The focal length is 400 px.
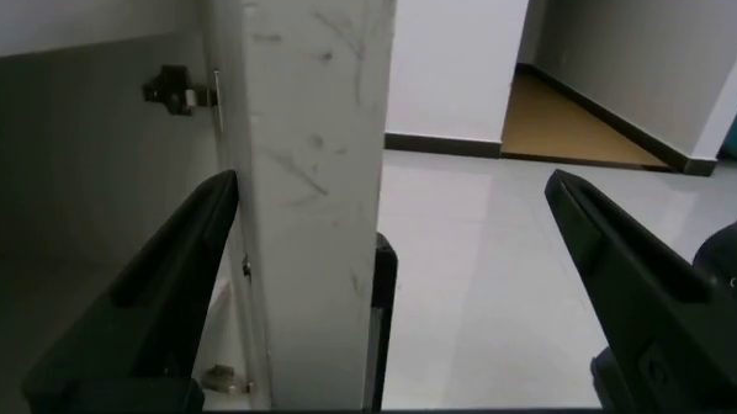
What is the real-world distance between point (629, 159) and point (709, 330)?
219.2cm

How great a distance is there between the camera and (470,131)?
5.922 ft

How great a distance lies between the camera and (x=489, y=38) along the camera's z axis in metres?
1.624

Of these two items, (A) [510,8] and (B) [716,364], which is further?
(A) [510,8]

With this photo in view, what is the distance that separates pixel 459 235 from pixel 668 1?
1.681 m

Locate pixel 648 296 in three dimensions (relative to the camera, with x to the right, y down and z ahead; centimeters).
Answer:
(6.0, 1.9, 8.5)

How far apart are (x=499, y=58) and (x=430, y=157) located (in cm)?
48.9

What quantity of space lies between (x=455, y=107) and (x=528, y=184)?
1.467ft

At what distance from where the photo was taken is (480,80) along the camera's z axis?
1.703 metres

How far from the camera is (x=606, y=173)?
178.3 centimetres

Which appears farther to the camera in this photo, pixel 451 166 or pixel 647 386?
pixel 451 166

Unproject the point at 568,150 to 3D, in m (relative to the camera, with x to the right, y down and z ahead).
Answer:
(0.966, -0.270, 1.944)

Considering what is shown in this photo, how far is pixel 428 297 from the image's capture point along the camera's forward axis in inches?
38.22

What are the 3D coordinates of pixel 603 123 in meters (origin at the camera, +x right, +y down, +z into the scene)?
(1.359, -0.482, 2.329)

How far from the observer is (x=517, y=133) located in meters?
2.068

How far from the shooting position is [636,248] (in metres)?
0.096

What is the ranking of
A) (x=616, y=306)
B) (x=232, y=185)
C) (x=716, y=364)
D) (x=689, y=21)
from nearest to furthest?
(x=716, y=364) < (x=616, y=306) < (x=232, y=185) < (x=689, y=21)

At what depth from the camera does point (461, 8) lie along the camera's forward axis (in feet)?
5.129

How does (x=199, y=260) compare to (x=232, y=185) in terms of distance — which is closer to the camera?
(x=199, y=260)

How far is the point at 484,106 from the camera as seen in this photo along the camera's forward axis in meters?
1.757

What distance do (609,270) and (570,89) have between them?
303.3 centimetres

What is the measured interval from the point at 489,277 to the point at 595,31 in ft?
6.881

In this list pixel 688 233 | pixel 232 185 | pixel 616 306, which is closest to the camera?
pixel 616 306
